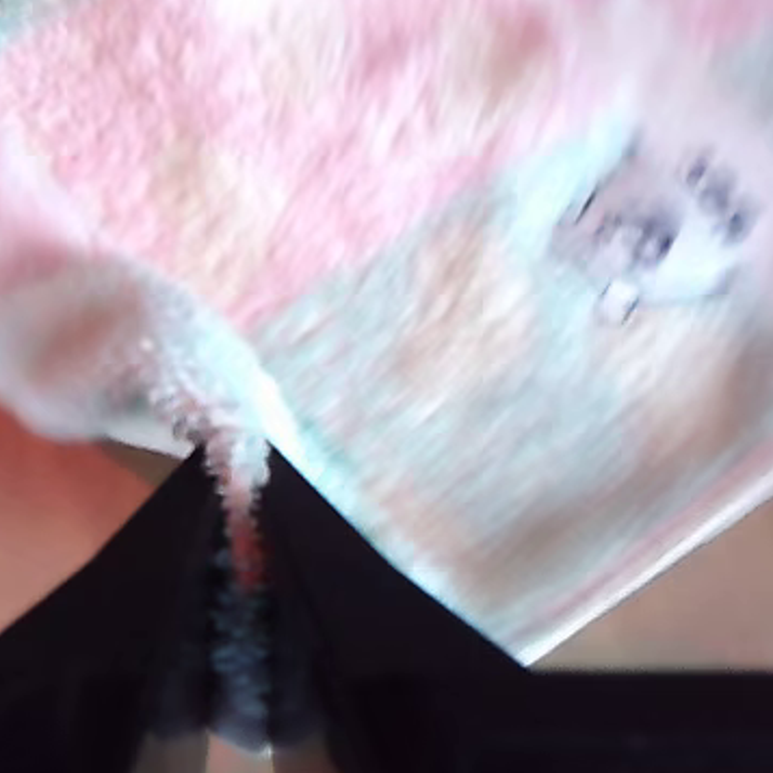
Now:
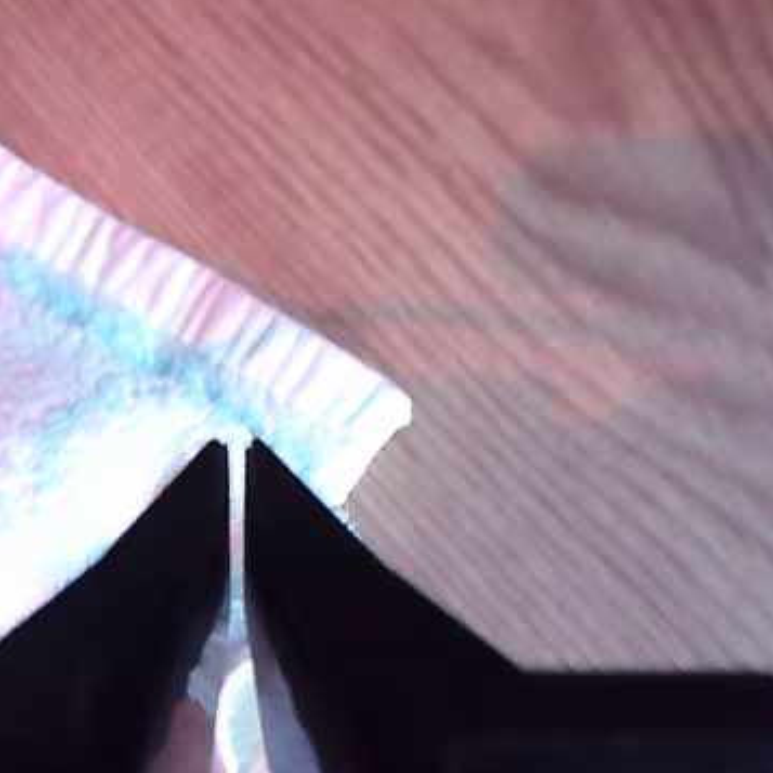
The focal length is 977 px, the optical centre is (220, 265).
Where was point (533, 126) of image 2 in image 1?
out of view
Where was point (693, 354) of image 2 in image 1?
out of view
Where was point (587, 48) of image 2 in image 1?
out of view
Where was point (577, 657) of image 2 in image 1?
out of view
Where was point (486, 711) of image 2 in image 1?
on the gripper
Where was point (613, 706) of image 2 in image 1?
on the gripper
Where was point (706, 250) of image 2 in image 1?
out of view
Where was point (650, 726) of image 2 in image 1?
on the gripper
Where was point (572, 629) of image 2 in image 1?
out of view
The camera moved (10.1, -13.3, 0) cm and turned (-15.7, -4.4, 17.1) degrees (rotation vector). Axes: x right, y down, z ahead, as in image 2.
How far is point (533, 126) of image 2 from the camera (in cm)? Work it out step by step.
In image 1: out of view, so can't triangulate
Estimated depth: about 17.5 cm
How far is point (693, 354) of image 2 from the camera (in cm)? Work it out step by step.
In image 1: out of view, so can't triangulate
Estimated depth: about 17.3 cm
